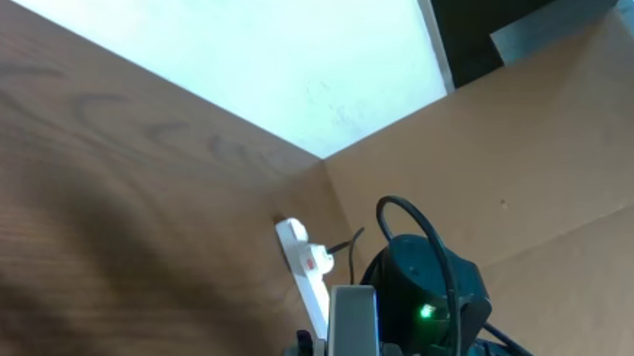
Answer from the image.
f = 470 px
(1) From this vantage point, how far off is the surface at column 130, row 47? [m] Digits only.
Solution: 0.605
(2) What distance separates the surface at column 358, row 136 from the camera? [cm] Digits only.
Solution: 117.8
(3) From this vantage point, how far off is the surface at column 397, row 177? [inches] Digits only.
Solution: 45.0
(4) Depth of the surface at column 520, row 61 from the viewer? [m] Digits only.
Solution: 1.068
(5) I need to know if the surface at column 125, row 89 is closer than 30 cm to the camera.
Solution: Nope
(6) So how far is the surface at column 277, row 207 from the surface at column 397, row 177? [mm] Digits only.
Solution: 404
